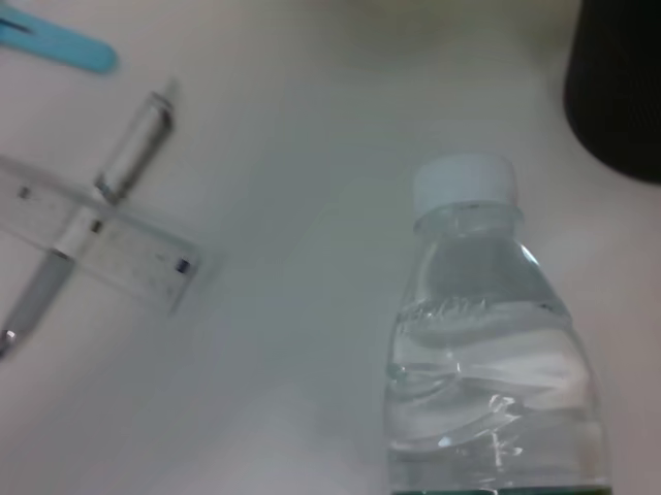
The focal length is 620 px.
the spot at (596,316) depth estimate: 23 centimeters.
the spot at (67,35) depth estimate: 32 centimeters.
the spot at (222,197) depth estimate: 28 centimeters.
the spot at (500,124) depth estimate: 26 centimeters.
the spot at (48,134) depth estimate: 31 centimeters.
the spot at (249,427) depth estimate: 25 centimeters.
